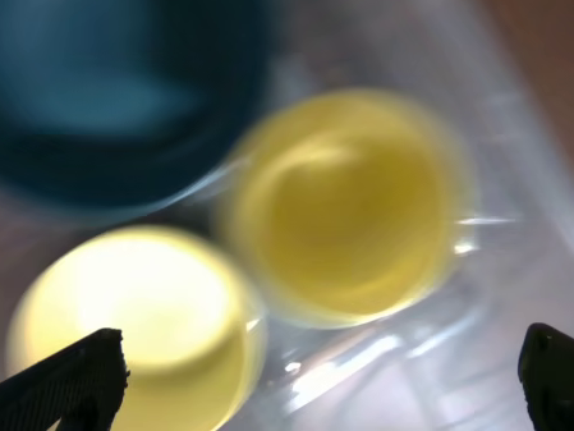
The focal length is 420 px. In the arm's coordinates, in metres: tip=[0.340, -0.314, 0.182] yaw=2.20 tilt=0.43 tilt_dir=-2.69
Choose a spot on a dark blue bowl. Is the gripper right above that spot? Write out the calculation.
Dark blue bowl: at (87, 72)
Going straight down, the gripper lands at: (290, 240)
Offset right in the image ≈ -0.120 m
Offset up in the image ≈ 0.102 m
Image right, in the arm's axes = (cos(yaw), sin(yaw)) = (cos(2.20), sin(2.20)) = (-0.589, 0.808)
Image up, in the arm's axes = (-sin(yaw), cos(yaw)) = (-0.808, -0.589)
Move = offset right * image right + offset up * image up = -0.120 * (-0.589, 0.808) + 0.102 * (-0.808, -0.589) = (-0.012, -0.157) m
Target = tip + move = (0.340, -0.314) + (-0.012, -0.157) = (0.328, -0.471) m
Length of the move = sqrt((-0.012)^2 + (-0.157)^2) = 0.157 m
Lined up (within 0.02 m)? 0.157 >= 0.02, so no
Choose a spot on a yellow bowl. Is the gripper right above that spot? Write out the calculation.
Yellow bowl: at (147, 283)
Going straight down, the gripper lands at: (290, 240)
Offset right in the image ≈ -0.089 m
Offset up in the image ≈ -0.023 m
Image right, in the arm's axes = (cos(yaw), sin(yaw)) = (cos(2.20), sin(2.20)) = (-0.589, 0.808)
Image up, in the arm's axes = (-sin(yaw), cos(yaw)) = (-0.808, -0.589)
Move = offset right * image right + offset up * image up = -0.089 * (-0.589, 0.808) + (-0.023) * (-0.808, -0.589) = (0.071, -0.058) m
Target = tip + move = (0.340, -0.314) + (0.071, -0.058) = (0.411, -0.372) m
Length of the move = sqrt(0.071^2 + (-0.058)^2) = 0.092 m
Lined up (within 0.02 m)? 0.092 >= 0.02, so no
